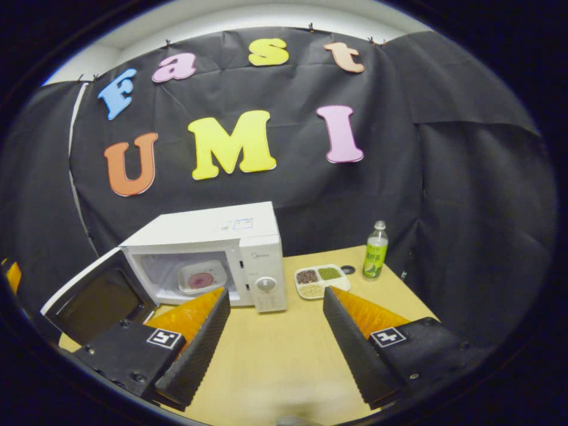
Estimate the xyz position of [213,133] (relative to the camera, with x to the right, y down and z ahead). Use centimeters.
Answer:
(-29.4, -38.8, 70.0)

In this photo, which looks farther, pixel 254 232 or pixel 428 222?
pixel 428 222

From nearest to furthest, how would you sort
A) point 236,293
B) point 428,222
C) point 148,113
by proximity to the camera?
1. point 236,293
2. point 148,113
3. point 428,222

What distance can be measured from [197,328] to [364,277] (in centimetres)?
57.6

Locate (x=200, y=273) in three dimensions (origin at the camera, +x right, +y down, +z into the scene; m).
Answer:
(-0.276, 0.229, 0.555)

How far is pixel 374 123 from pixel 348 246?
701 mm

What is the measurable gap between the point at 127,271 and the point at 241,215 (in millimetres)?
386

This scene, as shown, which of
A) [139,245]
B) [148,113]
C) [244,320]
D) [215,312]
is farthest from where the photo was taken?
[148,113]

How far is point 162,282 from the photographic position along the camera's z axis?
1.578 ft

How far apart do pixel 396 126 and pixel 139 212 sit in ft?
4.443

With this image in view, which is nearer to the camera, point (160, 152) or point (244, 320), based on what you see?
point (244, 320)

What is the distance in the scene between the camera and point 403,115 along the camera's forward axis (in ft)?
2.349

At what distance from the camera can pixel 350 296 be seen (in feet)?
0.389

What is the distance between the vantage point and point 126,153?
0.616 metres

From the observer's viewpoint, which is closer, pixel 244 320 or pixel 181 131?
pixel 244 320

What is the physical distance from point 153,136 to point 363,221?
1.080 m

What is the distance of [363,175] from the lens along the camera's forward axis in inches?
31.66

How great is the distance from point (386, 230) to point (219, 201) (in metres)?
0.835

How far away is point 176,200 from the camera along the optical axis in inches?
28.90

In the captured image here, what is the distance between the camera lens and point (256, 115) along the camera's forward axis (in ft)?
2.322

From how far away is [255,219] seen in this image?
49.4 centimetres

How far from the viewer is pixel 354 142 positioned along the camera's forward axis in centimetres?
76.4

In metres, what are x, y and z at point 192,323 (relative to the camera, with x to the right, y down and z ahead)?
(-0.052, 0.074, 0.083)
